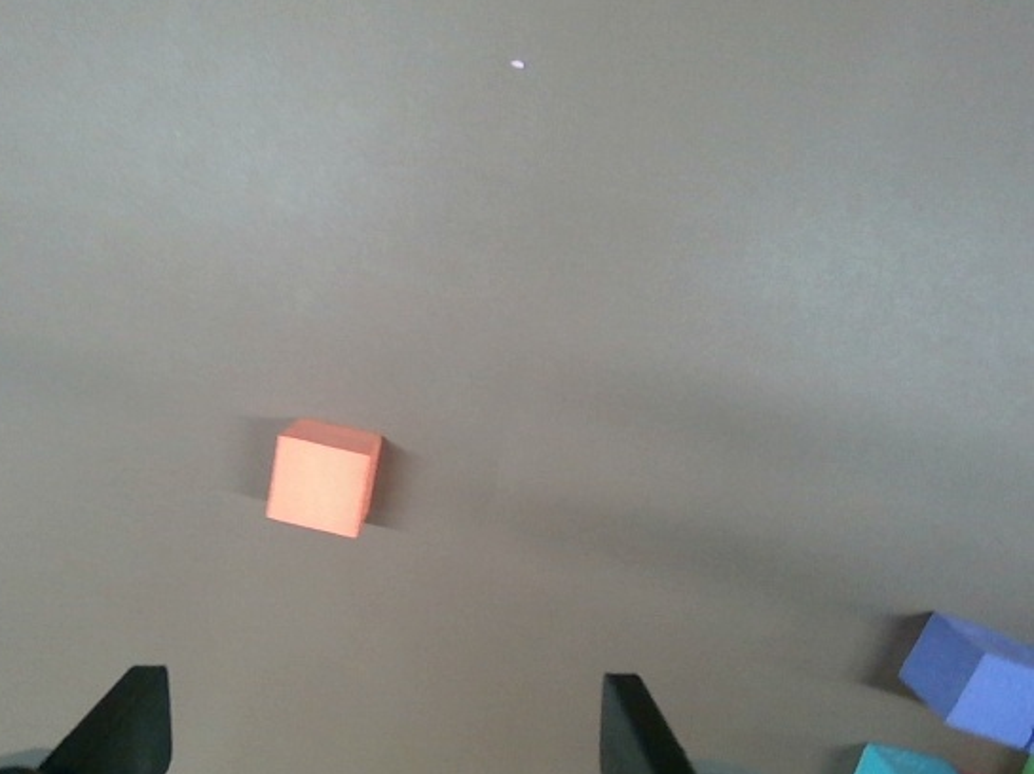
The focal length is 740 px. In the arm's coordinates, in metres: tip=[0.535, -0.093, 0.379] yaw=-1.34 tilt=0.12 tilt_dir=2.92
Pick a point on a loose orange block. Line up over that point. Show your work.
Loose orange block: at (325, 479)
Where the gripper would land: (445, 418)
Gap right in the picture ~ -0.079 m
Gap up in the picture ~ -0.030 m
Picture right, in the arm's axes = (cos(yaw), sin(yaw)) = (cos(-1.34), sin(-1.34)) = (0.229, -0.973)
Picture up, in the arm's axes = (-sin(yaw), cos(yaw)) = (0.973, 0.229)
Move = gap right * picture right + gap up * picture up = -0.079 * (0.229, -0.973) + (-0.030) * (0.973, 0.229) = (-0.047, 0.070) m
Goal = tip + move = (0.535, -0.093) + (-0.047, 0.070) = (0.488, -0.023) m
Length of the move = sqrt((-0.047)**2 + 0.070**2) = 0.084 m
Lined up to begin with (within 0.02 m)? 0.084 >= 0.02, so no
